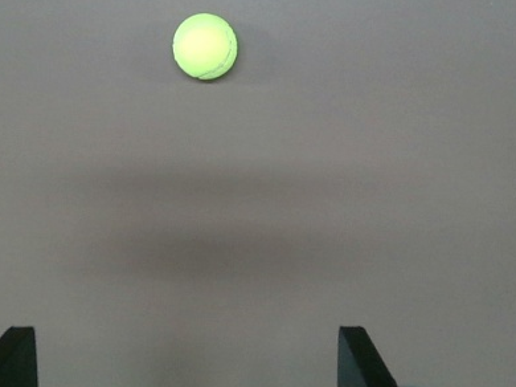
Give me the range from the camera to the tennis ball located at (204, 41). ~50.9 cm
